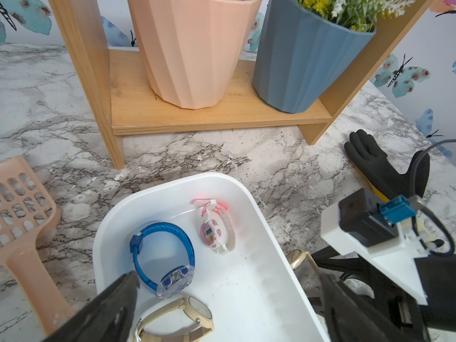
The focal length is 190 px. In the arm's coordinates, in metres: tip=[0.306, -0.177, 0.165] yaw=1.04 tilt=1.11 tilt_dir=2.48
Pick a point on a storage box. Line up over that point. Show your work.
Storage box: at (246, 284)
Where the gripper would land: (197, 303)
Gap right in the picture ≈ 0.062 m
Gap up in the picture ≈ 0.020 m
Picture right, in the arm's axes = (cos(yaw), sin(yaw)) = (cos(1.04), sin(1.04)) = (0.506, 0.862)
Picture up, in the arm's axes = (-sin(yaw), cos(yaw)) = (-0.862, 0.506)
Move = gap right * picture right + gap up * picture up = 0.062 * (0.506, 0.862) + 0.020 * (-0.862, 0.506) = (0.014, 0.064) m
New position = tip + move = (0.306, -0.177) + (0.014, 0.064) = (0.320, -0.113) m
Distance to move = sqrt(0.014^2 + 0.064^2) = 0.066 m
Lined up to begin with (within 0.02 m)? 0.066 >= 0.02, so no
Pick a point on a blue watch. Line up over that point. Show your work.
Blue watch: at (164, 254)
Where the gripper would land: (197, 303)
Gap right in the picture ≈ -0.041 m
Gap up in the picture ≈ 0.047 m
Picture right, in the arm's axes = (cos(yaw), sin(yaw)) = (cos(1.04), sin(1.04)) = (0.506, 0.862)
Picture up, in the arm's axes = (-sin(yaw), cos(yaw)) = (-0.862, 0.506)
Move = gap right * picture right + gap up * picture up = -0.041 * (0.506, 0.862) + 0.047 * (-0.862, 0.506) = (-0.061, -0.012) m
New position = tip + move = (0.306, -0.177) + (-0.061, -0.012) = (0.245, -0.189) m
Distance to move = sqrt((-0.061)^2 + (-0.012)^2) = 0.062 m
Lined up to begin with (within 0.02 m)? 0.062 >= 0.02, so no
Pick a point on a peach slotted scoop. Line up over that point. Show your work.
Peach slotted scoop: at (1, 213)
Where the gripper would land: (197, 303)
Gap right in the picture ≈ -0.224 m
Gap up in the picture ≈ 0.080 m
Picture right, in the arm's axes = (cos(yaw), sin(yaw)) = (cos(1.04), sin(1.04)) = (0.506, 0.862)
Picture up, in the arm's axes = (-sin(yaw), cos(yaw)) = (-0.862, 0.506)
Move = gap right * picture right + gap up * picture up = -0.224 * (0.506, 0.862) + 0.080 * (-0.862, 0.506) = (-0.182, -0.153) m
New position = tip + move = (0.306, -0.177) + (-0.182, -0.153) = (0.124, -0.330) m
Distance to move = sqrt((-0.182)^2 + (-0.153)^2) = 0.238 m
Lined up to begin with (within 0.02 m)? 0.238 >= 0.02, so no
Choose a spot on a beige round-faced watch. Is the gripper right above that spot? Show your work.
Beige round-faced watch: at (300, 257)
Where the gripper would land: (197, 303)
Gap right in the picture ≈ 0.124 m
Gap up in the picture ≈ 0.046 m
Picture right, in the arm's axes = (cos(yaw), sin(yaw)) = (cos(1.04), sin(1.04)) = (0.506, 0.862)
Picture up, in the arm's axes = (-sin(yaw), cos(yaw)) = (-0.862, 0.506)
Move = gap right * picture right + gap up * picture up = 0.124 * (0.506, 0.862) + 0.046 * (-0.862, 0.506) = (0.023, 0.130) m
New position = tip + move = (0.306, -0.177) + (0.023, 0.130) = (0.329, -0.047) m
Distance to move = sqrt(0.023^2 + 0.130^2) = 0.132 m
Lined up (within 0.02 m)? 0.132 >= 0.02, so no
